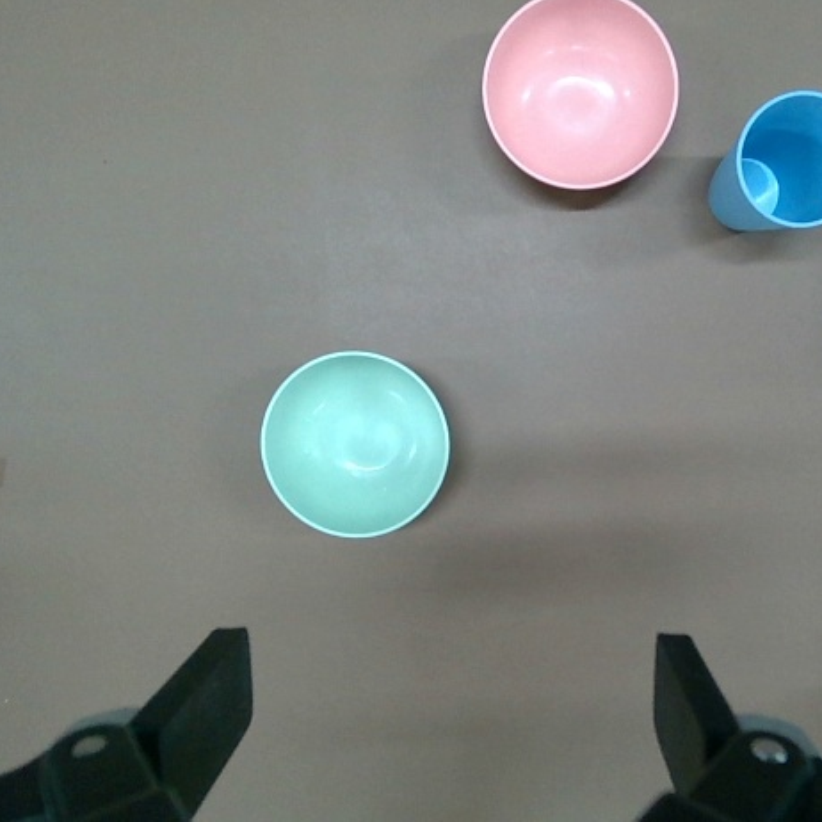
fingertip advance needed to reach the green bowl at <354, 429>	37.4 centimetres.
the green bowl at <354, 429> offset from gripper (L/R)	Left: 10.2 centimetres.
